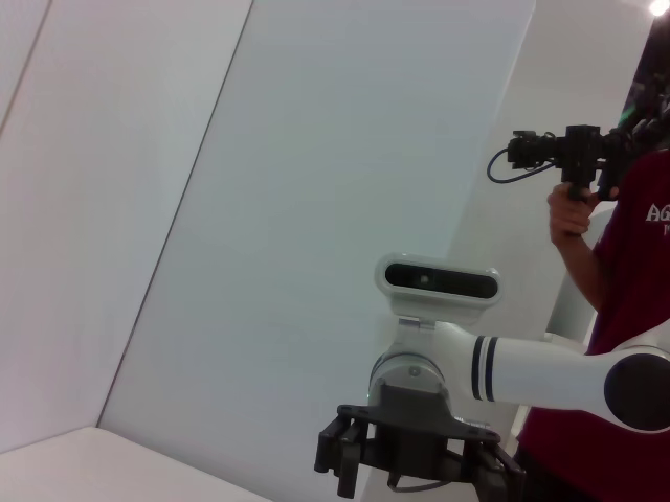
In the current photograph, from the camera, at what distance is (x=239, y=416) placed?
2.839 feet

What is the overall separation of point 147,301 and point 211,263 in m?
0.105

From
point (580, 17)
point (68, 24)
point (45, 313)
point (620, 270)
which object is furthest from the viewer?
point (580, 17)

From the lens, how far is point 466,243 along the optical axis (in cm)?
189.0

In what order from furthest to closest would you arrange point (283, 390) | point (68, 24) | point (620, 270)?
point (620, 270), point (283, 390), point (68, 24)

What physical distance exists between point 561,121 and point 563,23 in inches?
12.56

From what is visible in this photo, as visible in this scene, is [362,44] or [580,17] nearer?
[362,44]

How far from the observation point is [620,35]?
6.397 feet

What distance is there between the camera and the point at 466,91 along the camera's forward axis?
0.886m

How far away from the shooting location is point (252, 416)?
0.864 m

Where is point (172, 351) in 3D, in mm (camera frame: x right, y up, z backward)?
(-215, -135, -881)

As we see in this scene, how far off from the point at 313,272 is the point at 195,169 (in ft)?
0.733

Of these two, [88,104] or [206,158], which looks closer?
[88,104]

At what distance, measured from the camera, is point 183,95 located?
2.693 feet

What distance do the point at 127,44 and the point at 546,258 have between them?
1.476m

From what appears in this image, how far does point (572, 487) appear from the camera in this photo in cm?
103.6

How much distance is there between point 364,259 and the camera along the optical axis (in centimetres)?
87.5

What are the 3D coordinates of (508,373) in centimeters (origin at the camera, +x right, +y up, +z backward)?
(15.9, -10.6, -56.4)

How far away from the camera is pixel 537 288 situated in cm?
185.5

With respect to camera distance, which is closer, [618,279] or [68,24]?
[68,24]

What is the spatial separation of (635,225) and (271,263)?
0.649 meters

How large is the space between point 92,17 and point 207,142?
0.312 metres

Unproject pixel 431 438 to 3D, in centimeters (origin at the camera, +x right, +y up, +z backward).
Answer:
(7.4, -13.3, -46.0)
